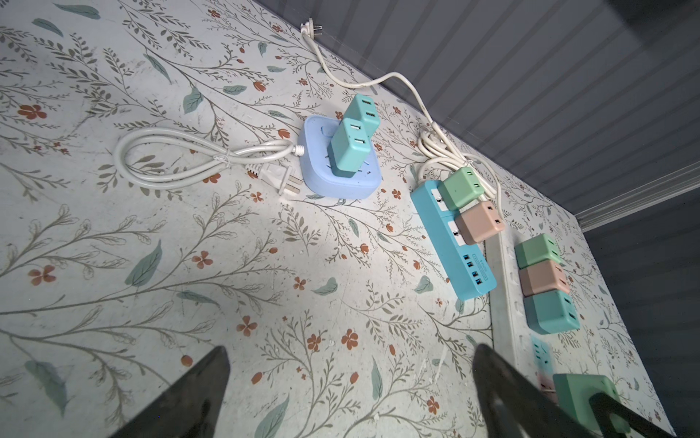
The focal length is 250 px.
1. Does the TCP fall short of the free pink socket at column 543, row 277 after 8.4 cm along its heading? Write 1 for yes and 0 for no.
1
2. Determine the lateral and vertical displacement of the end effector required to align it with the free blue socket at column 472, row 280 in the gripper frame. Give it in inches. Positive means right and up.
+6.1, -4.5
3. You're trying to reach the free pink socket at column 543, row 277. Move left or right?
right
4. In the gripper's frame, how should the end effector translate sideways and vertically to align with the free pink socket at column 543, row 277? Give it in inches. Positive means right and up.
+10.4, -5.0
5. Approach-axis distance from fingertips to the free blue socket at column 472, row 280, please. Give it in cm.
18.0
